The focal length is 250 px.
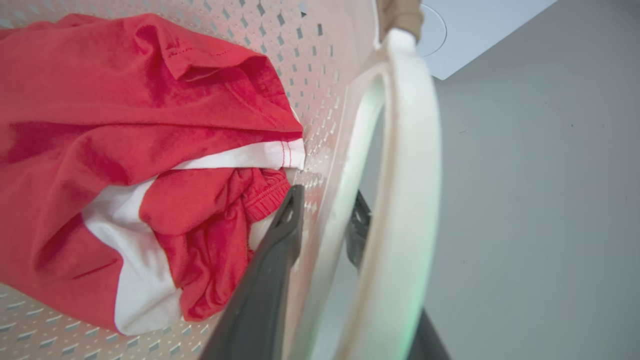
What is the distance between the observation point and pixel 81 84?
0.486ft

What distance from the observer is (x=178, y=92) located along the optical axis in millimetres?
173

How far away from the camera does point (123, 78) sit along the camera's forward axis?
15.7cm

